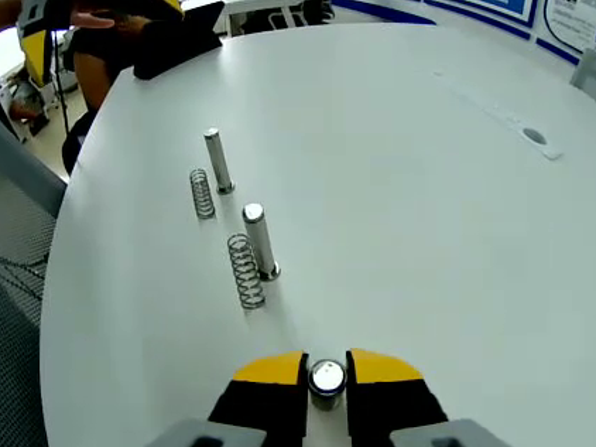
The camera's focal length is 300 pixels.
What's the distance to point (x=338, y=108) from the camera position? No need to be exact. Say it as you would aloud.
thirty-five centimetres

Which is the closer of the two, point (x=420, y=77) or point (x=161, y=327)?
point (x=161, y=327)

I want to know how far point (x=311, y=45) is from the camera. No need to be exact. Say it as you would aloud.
fifty-six centimetres

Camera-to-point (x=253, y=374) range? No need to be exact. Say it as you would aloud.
eight centimetres

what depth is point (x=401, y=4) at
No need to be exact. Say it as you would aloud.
two hundred thirty-two centimetres

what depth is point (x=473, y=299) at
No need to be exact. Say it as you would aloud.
seventeen centimetres

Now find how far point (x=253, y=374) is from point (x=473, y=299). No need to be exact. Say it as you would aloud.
sixteen centimetres

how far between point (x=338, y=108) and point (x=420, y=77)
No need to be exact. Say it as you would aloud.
twenty centimetres

